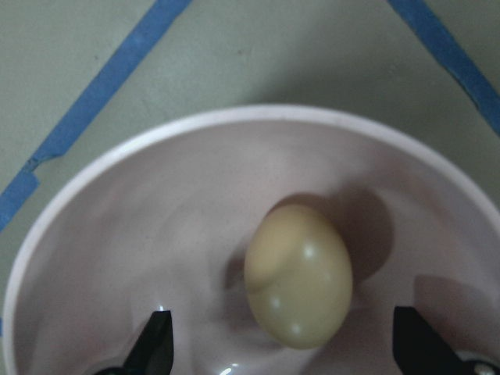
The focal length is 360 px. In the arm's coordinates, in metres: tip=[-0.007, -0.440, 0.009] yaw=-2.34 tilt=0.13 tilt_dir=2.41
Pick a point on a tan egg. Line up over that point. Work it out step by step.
Tan egg: pixel (297, 273)
Spot straight below the gripper: (280, 318)
Offset right in the picture: about 0.005 m
Offset up in the picture: about 0.031 m
Picture right, in the arm's axes = (cos(yaw), sin(yaw)) = (cos(-2.34), sin(-2.34)) = (-0.696, -0.718)
Picture up, in the arm's axes = (-sin(yaw), cos(yaw)) = (0.718, -0.696)
Move = offset right * picture right + offset up * picture up = 0.005 * (-0.696, -0.718) + 0.031 * (0.718, -0.696) = (0.019, -0.025) m
Target = tip + move = (-0.007, -0.440) + (0.019, -0.025) = (0.012, -0.465) m
Distance to move = sqrt(0.019^2 + (-0.025)^2) = 0.031 m
Already lined up (within 0.02 m)? 0.031 >= 0.02, so no
